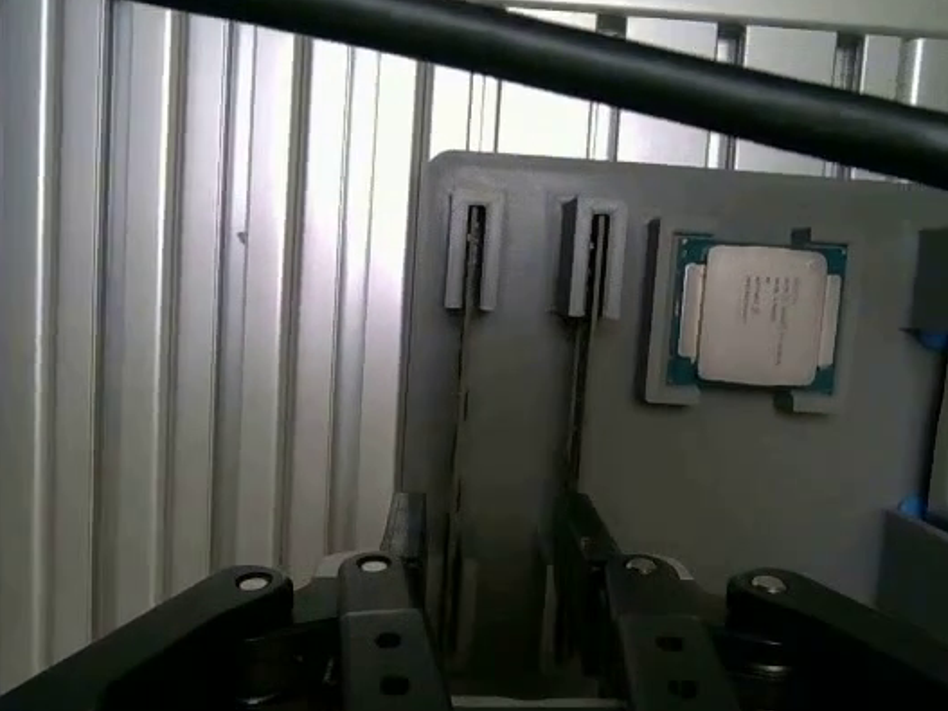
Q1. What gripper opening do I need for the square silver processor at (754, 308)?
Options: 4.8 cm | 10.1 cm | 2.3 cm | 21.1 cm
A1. 4.8 cm

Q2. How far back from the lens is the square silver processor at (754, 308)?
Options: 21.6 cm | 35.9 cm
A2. 21.6 cm

